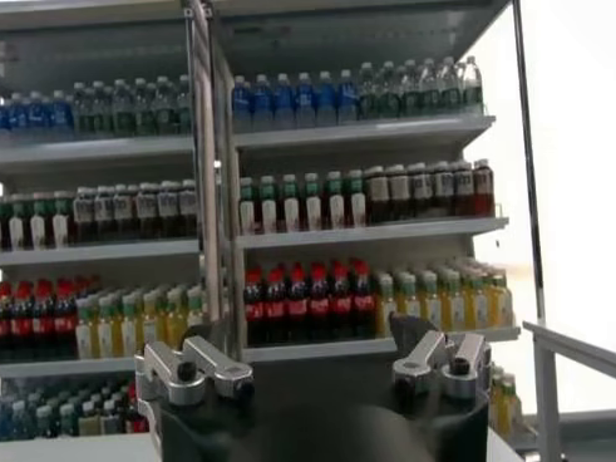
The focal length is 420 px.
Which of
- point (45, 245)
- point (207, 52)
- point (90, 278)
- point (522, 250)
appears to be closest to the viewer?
point (207, 52)

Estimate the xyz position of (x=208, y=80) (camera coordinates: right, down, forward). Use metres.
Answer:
(-0.298, -0.449, 1.244)

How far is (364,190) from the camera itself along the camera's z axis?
1.394m

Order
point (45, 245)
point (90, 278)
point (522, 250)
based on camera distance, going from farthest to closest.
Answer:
1. point (522, 250)
2. point (90, 278)
3. point (45, 245)

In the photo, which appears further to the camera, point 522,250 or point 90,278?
point 522,250

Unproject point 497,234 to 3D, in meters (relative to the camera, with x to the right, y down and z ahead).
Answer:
(0.785, 0.013, 1.738)

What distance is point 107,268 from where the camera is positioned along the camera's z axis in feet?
5.335

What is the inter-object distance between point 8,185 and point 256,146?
109.7 centimetres

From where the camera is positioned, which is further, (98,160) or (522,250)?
(522,250)

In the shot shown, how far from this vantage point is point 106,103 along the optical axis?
1.394 m

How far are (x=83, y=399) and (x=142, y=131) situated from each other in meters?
0.930

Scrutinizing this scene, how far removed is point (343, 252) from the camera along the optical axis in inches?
65.07

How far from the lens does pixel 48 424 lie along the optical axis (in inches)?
50.85

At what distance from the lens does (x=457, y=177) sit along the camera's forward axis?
137.9cm

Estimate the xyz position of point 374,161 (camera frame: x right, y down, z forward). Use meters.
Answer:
(0.267, -0.280, 1.686)

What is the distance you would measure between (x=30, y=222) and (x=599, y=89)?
2446 mm

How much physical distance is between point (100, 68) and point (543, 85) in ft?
6.336

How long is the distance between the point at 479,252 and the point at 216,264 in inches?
42.43

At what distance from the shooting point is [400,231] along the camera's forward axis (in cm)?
134.2

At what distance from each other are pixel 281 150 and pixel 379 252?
0.560 meters

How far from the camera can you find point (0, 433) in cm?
128.1

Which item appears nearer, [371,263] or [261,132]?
[261,132]

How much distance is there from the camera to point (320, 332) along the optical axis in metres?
1.340
